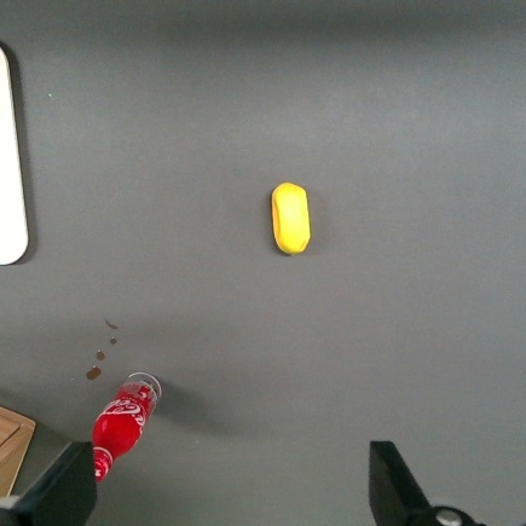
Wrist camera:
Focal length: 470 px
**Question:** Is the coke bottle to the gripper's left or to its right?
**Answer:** left

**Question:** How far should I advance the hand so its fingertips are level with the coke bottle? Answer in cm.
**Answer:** approx. 34.0 centimetres

